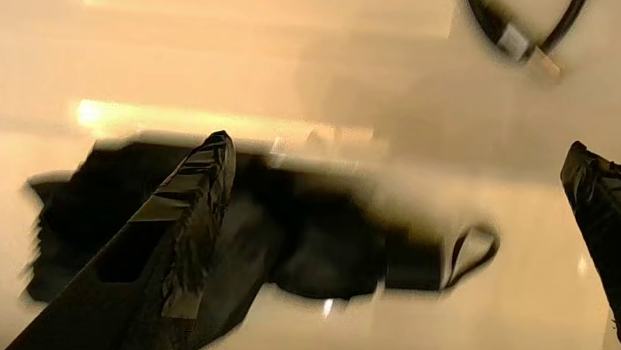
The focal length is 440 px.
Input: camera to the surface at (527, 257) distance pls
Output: approx. 29.5 centimeters
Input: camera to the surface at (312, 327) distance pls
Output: approx. 33.3 centimeters
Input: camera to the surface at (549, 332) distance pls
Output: approx. 29.8 centimeters
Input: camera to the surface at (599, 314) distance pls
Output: approx. 28.9 centimeters
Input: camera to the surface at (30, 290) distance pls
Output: approx. 31.7 centimeters
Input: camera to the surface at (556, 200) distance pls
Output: approx. 28.4 centimeters
